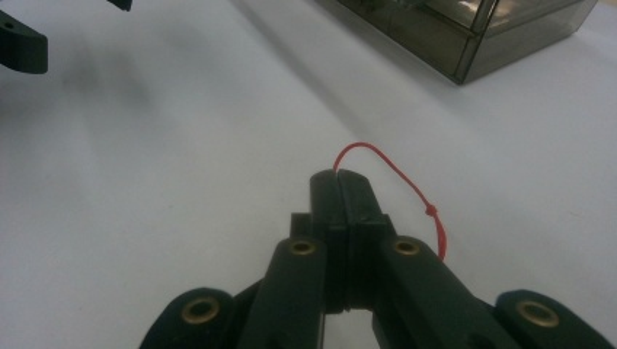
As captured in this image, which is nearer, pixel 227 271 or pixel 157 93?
pixel 227 271

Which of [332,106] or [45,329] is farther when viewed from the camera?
[332,106]

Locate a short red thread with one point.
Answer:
(431,210)

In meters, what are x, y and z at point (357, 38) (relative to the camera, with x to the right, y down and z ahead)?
(0.042, -0.115, 0.268)

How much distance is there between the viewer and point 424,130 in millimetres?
203

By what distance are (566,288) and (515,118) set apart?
11.2 centimetres

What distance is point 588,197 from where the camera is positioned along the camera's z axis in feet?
0.565

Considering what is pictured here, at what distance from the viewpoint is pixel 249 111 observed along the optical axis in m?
0.216

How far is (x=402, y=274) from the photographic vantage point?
0.062 metres

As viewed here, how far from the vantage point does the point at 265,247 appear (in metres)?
0.157

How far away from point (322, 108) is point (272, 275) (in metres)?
0.169

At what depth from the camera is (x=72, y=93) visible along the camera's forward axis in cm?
23.0

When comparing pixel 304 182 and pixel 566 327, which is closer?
pixel 566 327

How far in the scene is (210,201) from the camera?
0.174 m

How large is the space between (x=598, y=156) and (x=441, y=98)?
97 millimetres

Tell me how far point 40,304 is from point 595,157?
0.305 m

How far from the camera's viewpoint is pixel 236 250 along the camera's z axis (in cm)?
15.7

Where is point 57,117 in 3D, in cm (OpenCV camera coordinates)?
(-17.2, -3.9, 21.5)
